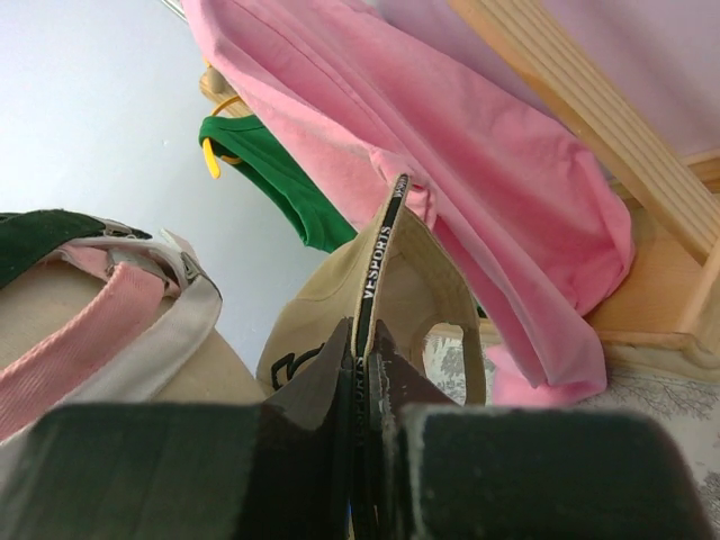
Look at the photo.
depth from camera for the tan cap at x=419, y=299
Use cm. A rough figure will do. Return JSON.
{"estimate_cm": 19}
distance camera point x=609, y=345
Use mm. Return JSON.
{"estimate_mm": 396}
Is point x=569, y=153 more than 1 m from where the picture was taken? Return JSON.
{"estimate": false}
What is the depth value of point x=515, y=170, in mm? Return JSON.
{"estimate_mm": 480}
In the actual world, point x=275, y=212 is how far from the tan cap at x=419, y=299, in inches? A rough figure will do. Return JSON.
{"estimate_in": 27}
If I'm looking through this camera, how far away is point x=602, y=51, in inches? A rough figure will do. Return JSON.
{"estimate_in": 16}
